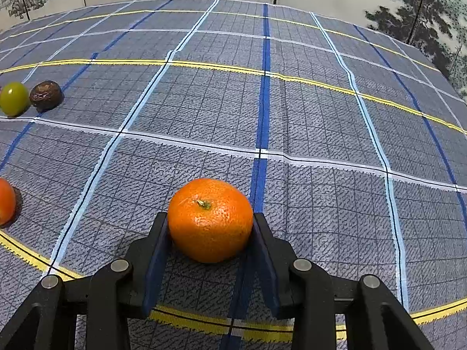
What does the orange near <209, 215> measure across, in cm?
approx. 3.8cm
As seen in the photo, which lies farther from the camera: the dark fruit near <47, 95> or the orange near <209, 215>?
the dark fruit
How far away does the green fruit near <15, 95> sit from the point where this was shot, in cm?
approx. 18.0cm
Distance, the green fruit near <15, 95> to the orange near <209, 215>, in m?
approx. 0.232m
